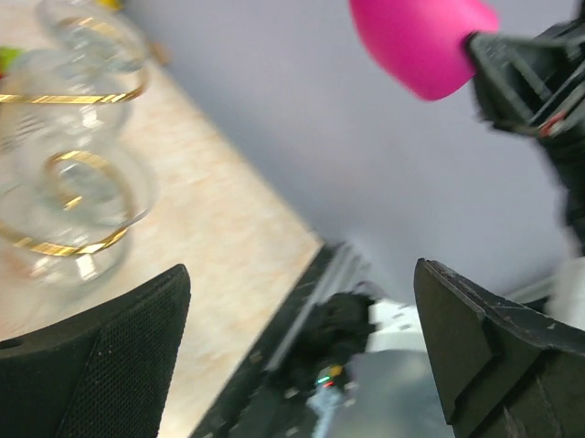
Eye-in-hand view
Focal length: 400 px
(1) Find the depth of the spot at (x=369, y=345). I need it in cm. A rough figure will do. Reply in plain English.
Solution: The camera depth at the spot at (x=369, y=345) is 56cm.
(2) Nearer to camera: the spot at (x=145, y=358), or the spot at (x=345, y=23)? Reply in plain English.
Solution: Depth-wise, of the spot at (x=145, y=358) and the spot at (x=345, y=23), the nearer is the spot at (x=145, y=358).
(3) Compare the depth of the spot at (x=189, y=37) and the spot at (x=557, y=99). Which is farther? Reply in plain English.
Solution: Of the spot at (x=189, y=37) and the spot at (x=557, y=99), the one sitting further away is the spot at (x=189, y=37).
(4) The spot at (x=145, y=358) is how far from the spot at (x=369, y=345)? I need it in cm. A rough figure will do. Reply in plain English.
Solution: The actual distance between the spot at (x=369, y=345) and the spot at (x=145, y=358) is close to 50cm.
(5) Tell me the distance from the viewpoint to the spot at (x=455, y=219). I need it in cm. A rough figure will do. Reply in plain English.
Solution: Seen from the camera, the spot at (x=455, y=219) lies at a depth of 78cm.
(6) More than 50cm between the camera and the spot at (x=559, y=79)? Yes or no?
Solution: no
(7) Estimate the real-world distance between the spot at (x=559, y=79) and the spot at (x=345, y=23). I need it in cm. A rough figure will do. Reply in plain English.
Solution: The segment joining the spot at (x=559, y=79) and the spot at (x=345, y=23) has a length of 49cm.
